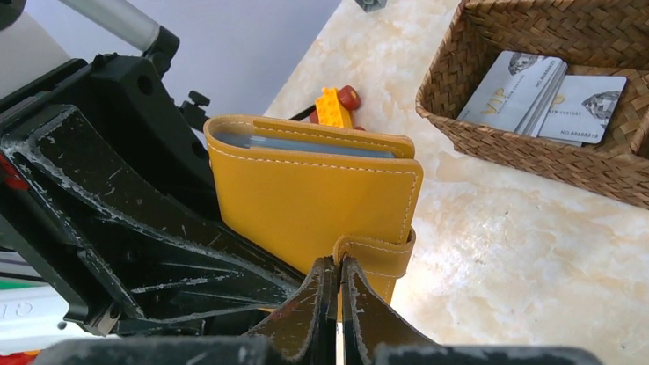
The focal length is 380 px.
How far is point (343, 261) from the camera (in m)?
0.138
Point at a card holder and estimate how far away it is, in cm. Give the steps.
Location: (319, 204)
Endpoints: (217, 194), (411, 221)
Size in pixels = sqrt((411 - 217)**2 + (221 - 194)**2) = 196 px
True size ~ 7.2 cm
Depth = focal length * true size / size in pixels = 380 * 7.2 / 196 = 14.0 cm
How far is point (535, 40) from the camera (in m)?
0.293
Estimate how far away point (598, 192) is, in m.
0.255
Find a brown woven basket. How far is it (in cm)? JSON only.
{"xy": [648, 40], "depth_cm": 23.8}
